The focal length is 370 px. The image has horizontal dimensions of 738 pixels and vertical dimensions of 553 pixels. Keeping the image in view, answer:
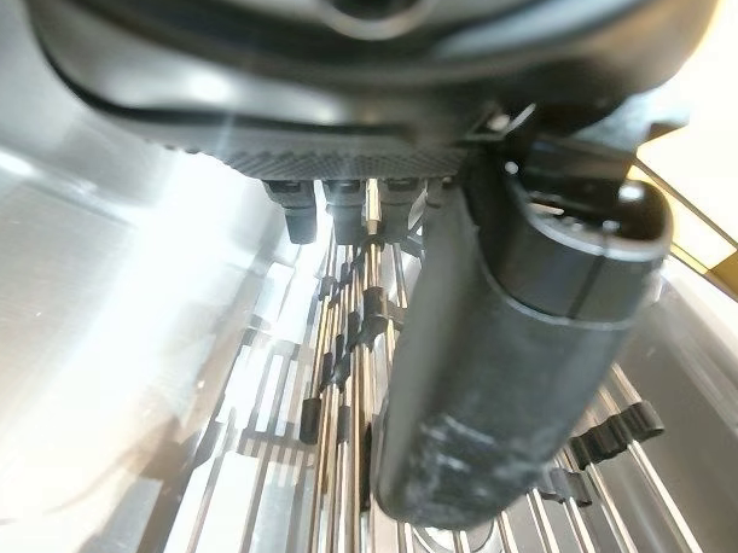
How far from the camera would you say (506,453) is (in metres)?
0.06

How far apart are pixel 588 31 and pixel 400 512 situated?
94 millimetres

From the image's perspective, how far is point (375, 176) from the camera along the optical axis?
7.7cm

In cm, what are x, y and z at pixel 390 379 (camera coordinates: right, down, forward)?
(0.5, 2.2, 7.7)

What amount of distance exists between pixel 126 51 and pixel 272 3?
0.90 inches

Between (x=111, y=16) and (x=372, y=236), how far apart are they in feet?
0.42

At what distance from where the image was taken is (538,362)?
5.2 centimetres

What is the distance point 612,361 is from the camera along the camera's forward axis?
60mm

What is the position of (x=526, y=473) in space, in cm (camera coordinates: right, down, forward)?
(2.9, 3.7, 6.5)

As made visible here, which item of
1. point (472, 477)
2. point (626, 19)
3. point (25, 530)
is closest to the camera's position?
point (626, 19)

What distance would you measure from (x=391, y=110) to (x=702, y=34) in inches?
1.80

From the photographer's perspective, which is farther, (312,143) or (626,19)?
(312,143)

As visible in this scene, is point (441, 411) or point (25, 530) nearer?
point (441, 411)

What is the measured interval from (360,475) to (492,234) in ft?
0.27

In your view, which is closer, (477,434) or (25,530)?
(477,434)

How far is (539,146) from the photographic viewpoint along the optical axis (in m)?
0.05

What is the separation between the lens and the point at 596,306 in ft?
0.16

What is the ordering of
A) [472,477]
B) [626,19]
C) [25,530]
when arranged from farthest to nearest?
[25,530]
[472,477]
[626,19]

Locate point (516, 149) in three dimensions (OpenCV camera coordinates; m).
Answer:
(0.022, -0.019, 0.054)

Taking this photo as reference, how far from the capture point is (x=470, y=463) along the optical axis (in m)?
0.06

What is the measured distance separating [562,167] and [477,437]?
46 millimetres

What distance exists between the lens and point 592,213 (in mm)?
54

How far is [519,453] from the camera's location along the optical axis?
2.44 inches
